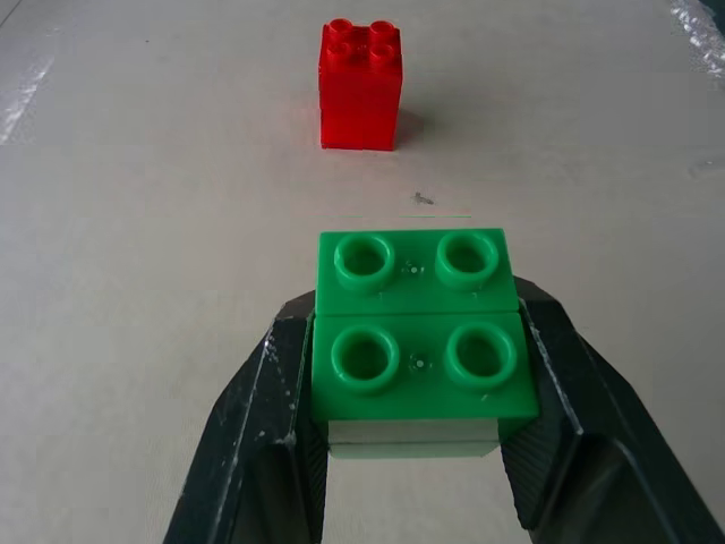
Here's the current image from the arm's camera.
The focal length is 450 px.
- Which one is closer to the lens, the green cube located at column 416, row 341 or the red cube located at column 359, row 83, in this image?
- The green cube, by the look of it.
